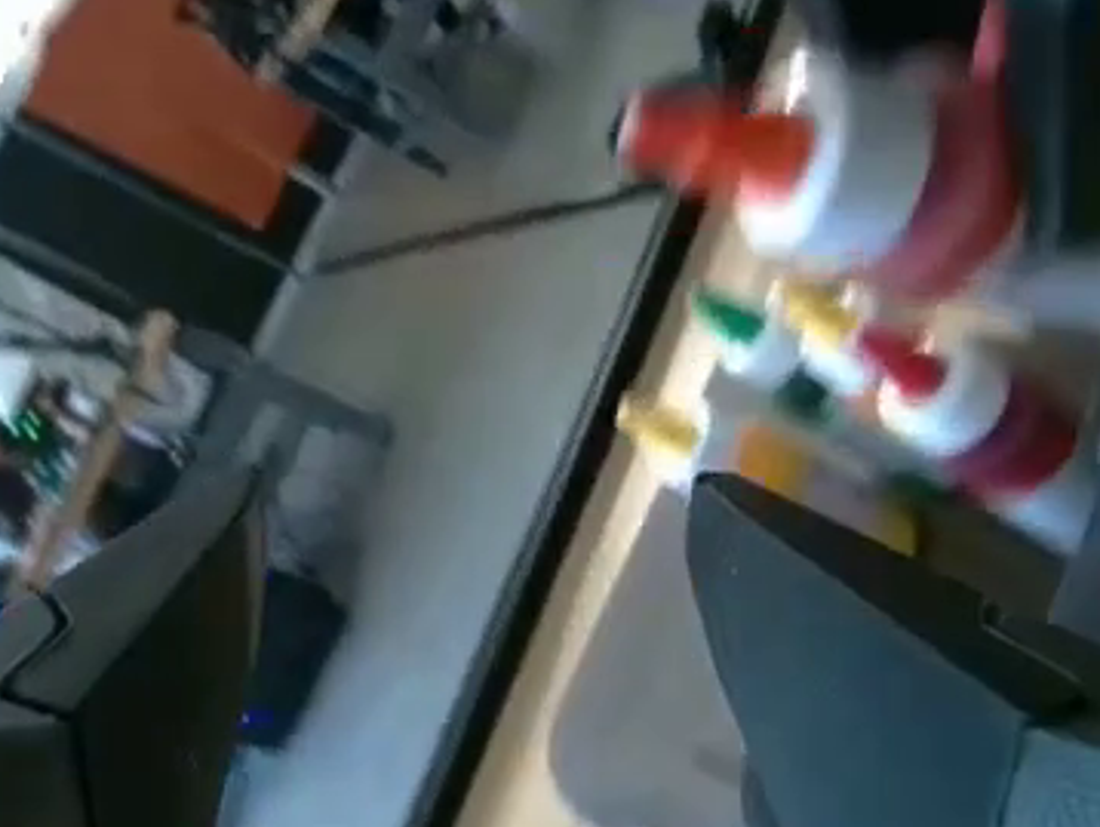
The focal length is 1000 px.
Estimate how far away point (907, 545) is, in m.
0.344
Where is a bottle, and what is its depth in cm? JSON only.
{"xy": [720, 444], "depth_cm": 33.3}
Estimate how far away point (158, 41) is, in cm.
390.1
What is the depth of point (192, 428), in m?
3.256
